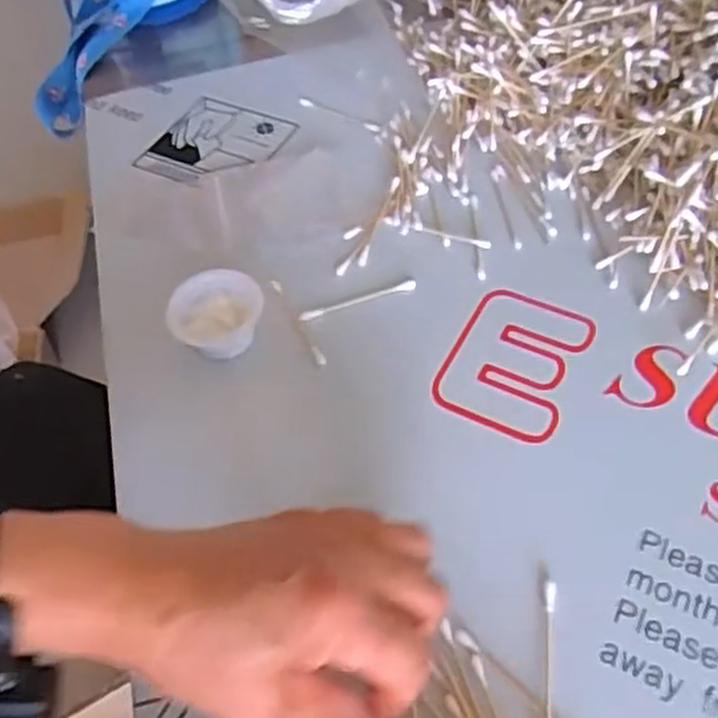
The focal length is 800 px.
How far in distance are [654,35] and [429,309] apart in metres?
0.242

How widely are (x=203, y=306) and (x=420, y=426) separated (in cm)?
14.3

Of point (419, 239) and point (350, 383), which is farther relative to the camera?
point (419, 239)

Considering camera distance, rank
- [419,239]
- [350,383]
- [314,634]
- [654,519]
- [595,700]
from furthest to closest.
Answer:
1. [419,239]
2. [350,383]
3. [654,519]
4. [595,700]
5. [314,634]

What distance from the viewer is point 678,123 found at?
464mm

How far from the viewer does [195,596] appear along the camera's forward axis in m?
0.288

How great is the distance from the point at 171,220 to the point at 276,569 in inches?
11.91

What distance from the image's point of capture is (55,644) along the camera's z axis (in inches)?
11.39

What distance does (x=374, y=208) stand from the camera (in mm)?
524

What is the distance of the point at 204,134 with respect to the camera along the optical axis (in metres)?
0.597

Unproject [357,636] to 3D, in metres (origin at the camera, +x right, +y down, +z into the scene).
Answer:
(0.000, 0.097, 0.290)

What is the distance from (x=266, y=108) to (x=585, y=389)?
1.085 ft

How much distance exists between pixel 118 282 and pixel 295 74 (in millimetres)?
234

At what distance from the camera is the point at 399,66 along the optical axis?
23.75 inches

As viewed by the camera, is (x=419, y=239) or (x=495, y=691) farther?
(x=419, y=239)

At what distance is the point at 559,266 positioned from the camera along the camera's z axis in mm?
489

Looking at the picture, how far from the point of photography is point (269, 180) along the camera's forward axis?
0.545 m

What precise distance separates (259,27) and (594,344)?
373mm

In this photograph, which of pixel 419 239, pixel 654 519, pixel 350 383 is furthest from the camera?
pixel 419 239

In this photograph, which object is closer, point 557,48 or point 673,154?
point 673,154

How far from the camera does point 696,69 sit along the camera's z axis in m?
0.473

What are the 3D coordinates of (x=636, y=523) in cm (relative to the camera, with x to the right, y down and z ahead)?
(13.3, 7.8, 39.0)

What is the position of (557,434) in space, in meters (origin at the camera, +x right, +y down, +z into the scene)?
(0.103, 0.038, 0.421)
